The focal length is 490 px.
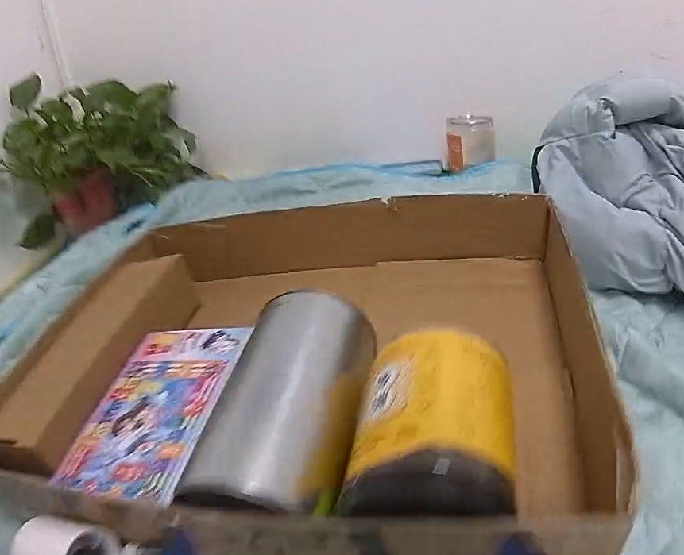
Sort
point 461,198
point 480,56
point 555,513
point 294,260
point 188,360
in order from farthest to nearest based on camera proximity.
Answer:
1. point 480,56
2. point 294,260
3. point 461,198
4. point 188,360
5. point 555,513

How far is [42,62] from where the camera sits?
3.017 feet

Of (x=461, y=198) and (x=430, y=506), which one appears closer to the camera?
(x=430, y=506)

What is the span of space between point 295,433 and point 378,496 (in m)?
0.058

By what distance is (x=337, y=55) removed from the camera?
87.3 cm

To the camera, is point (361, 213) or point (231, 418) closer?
point (231, 418)

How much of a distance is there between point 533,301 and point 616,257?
9.6 centimetres

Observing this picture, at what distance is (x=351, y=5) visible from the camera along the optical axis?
32.25 inches

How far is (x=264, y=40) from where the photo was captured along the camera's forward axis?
0.883 meters

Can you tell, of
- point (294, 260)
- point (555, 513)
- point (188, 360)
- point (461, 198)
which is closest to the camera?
point (555, 513)

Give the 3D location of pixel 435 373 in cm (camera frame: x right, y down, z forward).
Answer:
(4.5, 4.6, 23.0)

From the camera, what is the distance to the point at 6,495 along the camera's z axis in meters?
0.265

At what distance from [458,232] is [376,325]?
0.442 feet

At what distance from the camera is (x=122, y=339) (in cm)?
39.3

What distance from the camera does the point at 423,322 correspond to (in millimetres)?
413

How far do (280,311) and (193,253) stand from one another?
29.0 centimetres

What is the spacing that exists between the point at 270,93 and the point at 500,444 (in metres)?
0.888

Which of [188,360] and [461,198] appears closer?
[188,360]

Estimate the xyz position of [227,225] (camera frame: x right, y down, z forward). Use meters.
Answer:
(-0.126, -0.062, 0.538)

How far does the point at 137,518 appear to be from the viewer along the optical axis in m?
0.217

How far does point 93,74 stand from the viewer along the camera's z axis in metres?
0.966

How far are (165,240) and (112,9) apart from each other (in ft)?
2.346

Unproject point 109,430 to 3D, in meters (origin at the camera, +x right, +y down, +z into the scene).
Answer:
(-0.173, 0.105, 0.318)
